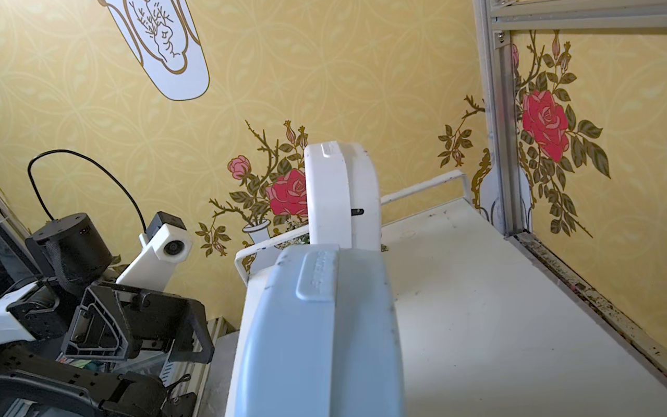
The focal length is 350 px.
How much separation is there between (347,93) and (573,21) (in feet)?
1.171

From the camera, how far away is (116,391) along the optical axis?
0.512 metres

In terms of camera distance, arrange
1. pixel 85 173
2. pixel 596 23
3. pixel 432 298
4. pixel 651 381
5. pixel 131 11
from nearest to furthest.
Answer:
pixel 651 381, pixel 432 298, pixel 596 23, pixel 131 11, pixel 85 173

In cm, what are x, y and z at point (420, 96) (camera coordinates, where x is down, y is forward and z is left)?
(-20.4, 74.1, -16.9)

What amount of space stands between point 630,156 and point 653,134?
0.154 feet

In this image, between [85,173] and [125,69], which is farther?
[85,173]

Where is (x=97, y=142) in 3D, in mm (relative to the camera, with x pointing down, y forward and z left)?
(-119, 675, 464)

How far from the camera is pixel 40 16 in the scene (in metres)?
0.589

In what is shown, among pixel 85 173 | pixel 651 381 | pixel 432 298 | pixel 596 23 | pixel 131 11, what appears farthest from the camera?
pixel 85 173

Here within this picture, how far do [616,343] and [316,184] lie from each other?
159 mm

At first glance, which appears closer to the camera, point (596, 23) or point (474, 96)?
point (596, 23)

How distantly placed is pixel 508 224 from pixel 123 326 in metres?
0.791

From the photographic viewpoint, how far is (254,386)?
0.238 feet

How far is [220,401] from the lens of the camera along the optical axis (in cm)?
63.0

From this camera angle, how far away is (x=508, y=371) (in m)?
0.169

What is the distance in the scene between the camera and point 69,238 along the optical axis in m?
0.344

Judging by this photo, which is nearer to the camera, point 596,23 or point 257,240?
point 596,23

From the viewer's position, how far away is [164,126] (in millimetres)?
685

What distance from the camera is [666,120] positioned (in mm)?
431

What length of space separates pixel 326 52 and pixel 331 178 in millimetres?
548

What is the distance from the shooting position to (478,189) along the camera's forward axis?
83.7cm

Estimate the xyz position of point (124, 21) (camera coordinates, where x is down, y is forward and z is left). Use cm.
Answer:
(-29.6, 61.2, 36.1)

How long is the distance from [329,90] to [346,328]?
2.202 ft
